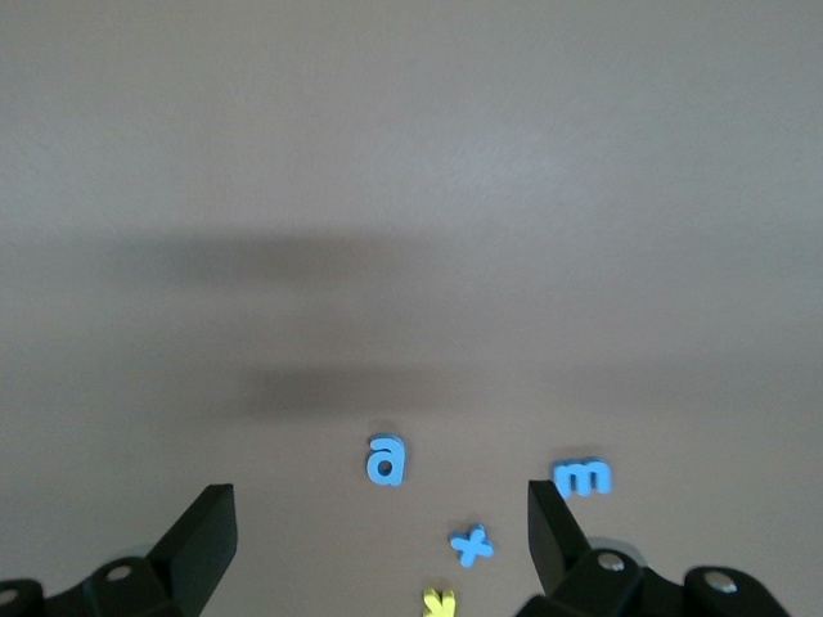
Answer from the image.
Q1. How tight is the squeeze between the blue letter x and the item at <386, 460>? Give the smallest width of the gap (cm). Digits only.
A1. 5.4

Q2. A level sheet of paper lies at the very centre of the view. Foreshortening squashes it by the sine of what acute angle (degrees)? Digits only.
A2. 79

